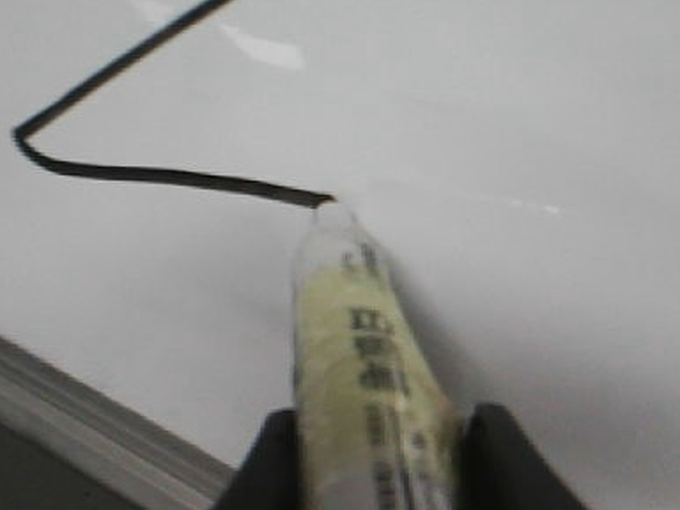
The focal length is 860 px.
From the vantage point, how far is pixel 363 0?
0.150 metres

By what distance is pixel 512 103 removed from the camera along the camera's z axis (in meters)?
0.142

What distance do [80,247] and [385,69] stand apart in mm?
83

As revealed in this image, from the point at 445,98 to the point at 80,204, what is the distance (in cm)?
8.7

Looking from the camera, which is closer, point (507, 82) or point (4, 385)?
point (507, 82)

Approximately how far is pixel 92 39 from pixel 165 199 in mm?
35

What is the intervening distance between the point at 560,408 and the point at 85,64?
0.383ft

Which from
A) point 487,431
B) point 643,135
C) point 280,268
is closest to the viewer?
point 487,431

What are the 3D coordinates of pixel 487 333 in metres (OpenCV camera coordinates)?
(0.026, 0.014, 0.152)

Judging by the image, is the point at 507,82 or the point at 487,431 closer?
the point at 487,431

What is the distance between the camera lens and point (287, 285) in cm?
17.1

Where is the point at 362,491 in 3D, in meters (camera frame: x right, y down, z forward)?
(0.002, 0.024, 0.090)

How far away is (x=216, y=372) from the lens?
183mm

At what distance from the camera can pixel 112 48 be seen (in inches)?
7.02

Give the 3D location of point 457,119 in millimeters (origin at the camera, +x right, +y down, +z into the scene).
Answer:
(20, -23, 147)

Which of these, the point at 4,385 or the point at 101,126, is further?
the point at 4,385

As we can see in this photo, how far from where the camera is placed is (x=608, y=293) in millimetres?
141

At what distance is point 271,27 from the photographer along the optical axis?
0.525 feet

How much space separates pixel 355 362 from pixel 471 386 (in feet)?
0.187

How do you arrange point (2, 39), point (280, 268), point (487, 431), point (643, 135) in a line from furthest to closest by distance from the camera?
point (2, 39), point (280, 268), point (643, 135), point (487, 431)

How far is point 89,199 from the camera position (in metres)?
0.190

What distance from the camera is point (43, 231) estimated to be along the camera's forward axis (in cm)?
19.8

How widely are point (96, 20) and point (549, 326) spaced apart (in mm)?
109
